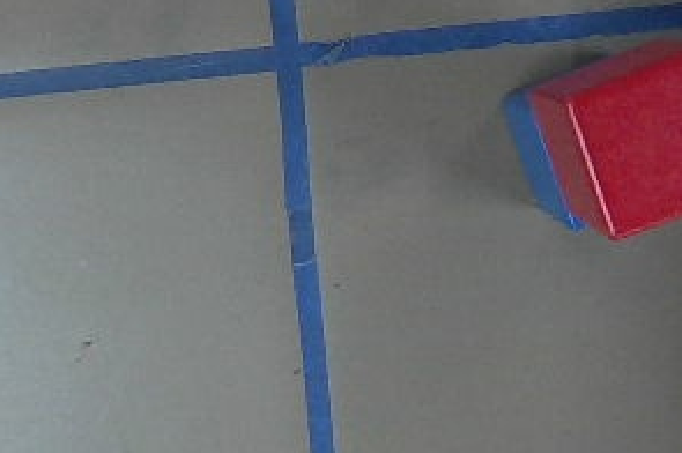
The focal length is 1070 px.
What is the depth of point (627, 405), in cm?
45.6
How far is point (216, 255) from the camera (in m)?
0.443
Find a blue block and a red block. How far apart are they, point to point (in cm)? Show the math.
Blue block: pixel (516, 107), depth ≈ 40.8 cm
Red block: pixel (639, 130), depth ≈ 34.2 cm
Gap across the image ≈ 2.8 cm
Depth gap = 40.8 − 34.2 = 6.6 cm
Straight-line distance = √(gap across the image² + depth gap²) = √(2.8² + 6.6²) = 7.2 cm
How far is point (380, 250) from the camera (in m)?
0.443
